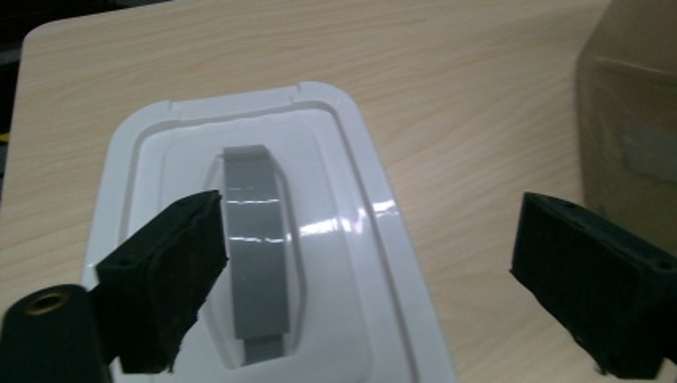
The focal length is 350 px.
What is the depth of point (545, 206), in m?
0.083
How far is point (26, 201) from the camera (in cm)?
21.0
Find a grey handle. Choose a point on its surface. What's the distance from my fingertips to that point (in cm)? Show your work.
Where the fingertips would meet: pixel (368, 214), depth ≈ 11.4 cm
Grey handle: pixel (254, 240), depth ≈ 15.0 cm
Forward = object depth - fingertip depth = 15.0 - 11.4 = 3.6 cm
Right of the fingertips ≈ -4.6 cm
Down from the fingertips ≈ 1.4 cm
Straight-line distance = √(forward² + right² + down²) = √(3.6² + (-4.6)² + 1.4²) = 6.0 cm
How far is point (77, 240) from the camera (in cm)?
19.7
